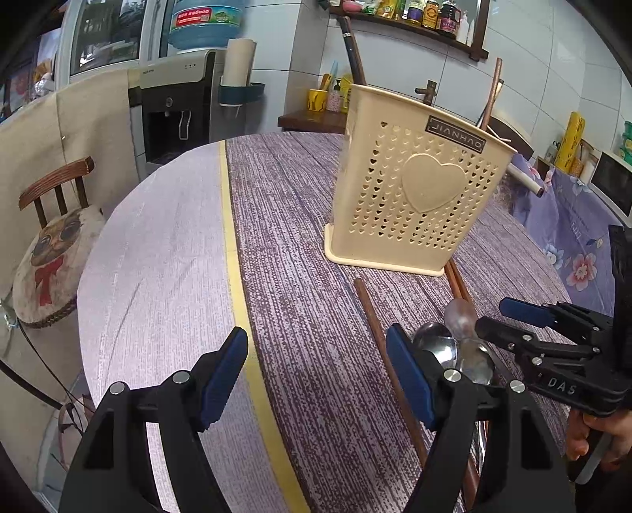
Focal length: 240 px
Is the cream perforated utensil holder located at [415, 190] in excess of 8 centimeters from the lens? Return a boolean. true
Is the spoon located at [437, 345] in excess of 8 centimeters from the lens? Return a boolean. true
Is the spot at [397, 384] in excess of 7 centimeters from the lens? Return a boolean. true
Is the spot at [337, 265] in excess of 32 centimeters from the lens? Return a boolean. false
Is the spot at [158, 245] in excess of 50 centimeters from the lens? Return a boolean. false
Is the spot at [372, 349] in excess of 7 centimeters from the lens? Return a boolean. true
